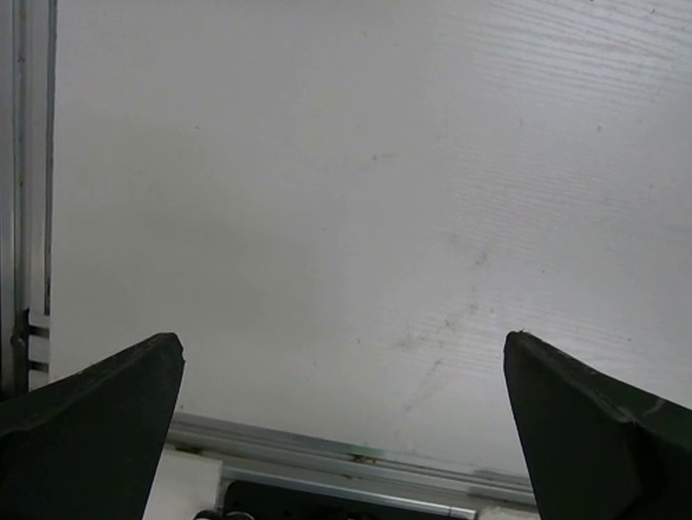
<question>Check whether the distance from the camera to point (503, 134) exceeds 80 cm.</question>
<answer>No.</answer>
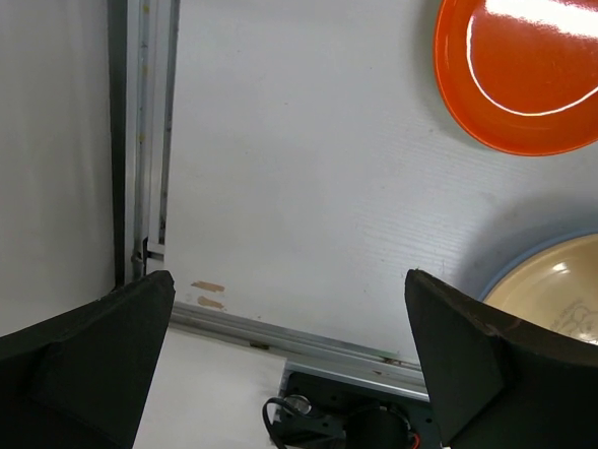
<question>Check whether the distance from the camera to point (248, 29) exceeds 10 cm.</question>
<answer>Yes.</answer>
